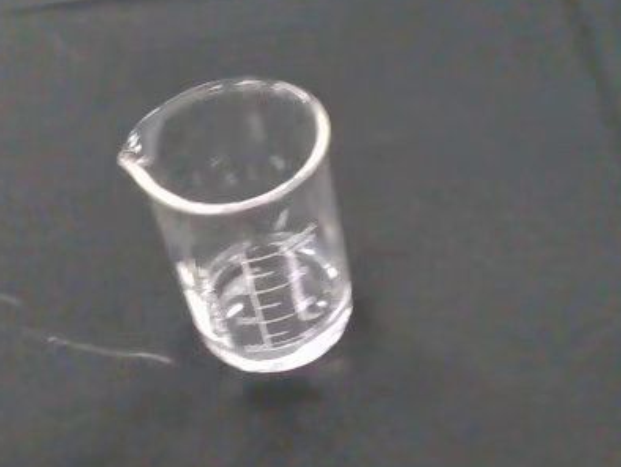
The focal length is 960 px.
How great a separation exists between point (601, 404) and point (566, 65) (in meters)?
0.194

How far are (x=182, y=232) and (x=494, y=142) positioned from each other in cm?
18.3

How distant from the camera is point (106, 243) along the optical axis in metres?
0.438

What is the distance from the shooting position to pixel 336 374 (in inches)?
14.74

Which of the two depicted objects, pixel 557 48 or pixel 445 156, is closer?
pixel 445 156

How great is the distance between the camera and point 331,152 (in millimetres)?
459

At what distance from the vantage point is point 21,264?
437mm

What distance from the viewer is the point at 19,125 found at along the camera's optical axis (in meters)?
0.504

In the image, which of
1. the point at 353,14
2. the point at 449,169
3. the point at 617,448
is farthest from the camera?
the point at 353,14

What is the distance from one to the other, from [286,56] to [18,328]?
0.204 metres

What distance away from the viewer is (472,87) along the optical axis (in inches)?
18.79

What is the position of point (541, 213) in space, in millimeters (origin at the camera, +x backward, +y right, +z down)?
(-417, 99, -8)

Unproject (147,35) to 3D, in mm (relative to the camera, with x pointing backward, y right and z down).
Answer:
(-542, -91, -111)

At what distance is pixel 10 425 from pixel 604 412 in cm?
22.6

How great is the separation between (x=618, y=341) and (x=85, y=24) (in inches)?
13.76

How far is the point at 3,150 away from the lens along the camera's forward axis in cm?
49.2

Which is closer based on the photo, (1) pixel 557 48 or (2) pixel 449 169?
(2) pixel 449 169

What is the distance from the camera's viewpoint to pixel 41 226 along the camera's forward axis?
1.482 feet

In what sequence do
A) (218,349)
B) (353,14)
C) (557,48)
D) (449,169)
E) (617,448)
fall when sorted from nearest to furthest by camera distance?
(617,448), (218,349), (449,169), (557,48), (353,14)

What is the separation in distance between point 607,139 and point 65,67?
11.35 inches

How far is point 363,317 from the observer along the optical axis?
391mm

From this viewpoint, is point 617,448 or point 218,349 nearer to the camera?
point 617,448

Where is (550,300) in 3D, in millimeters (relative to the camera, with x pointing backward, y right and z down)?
(-385, 96, 27)
